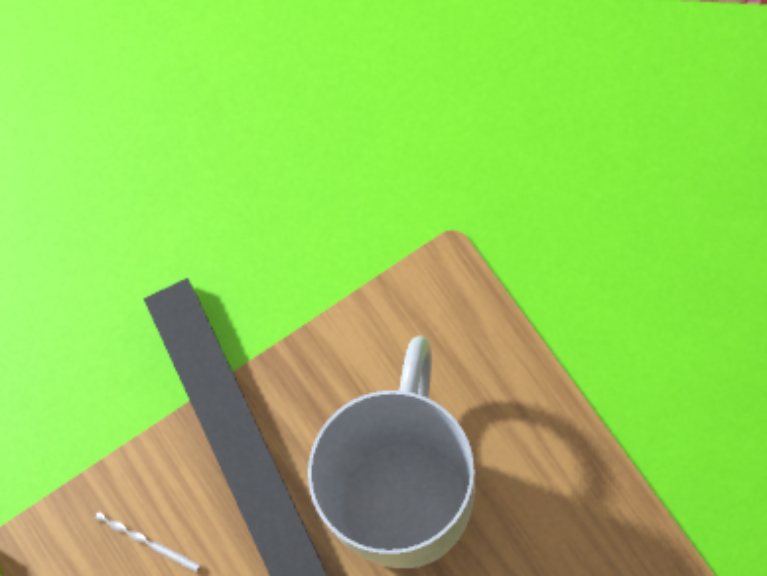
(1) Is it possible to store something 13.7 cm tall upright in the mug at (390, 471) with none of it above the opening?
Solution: no
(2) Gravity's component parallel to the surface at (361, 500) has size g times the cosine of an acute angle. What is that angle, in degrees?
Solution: roughly 90°
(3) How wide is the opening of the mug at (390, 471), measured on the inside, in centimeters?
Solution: roughly 8.1 cm
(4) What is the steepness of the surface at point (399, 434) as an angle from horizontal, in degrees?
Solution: roughly 83°
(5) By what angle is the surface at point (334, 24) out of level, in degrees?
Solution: roughly 0°
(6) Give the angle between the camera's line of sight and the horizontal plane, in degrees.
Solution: roughly 71°
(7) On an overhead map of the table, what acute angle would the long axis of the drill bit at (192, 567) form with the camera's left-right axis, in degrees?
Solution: roughly 28°
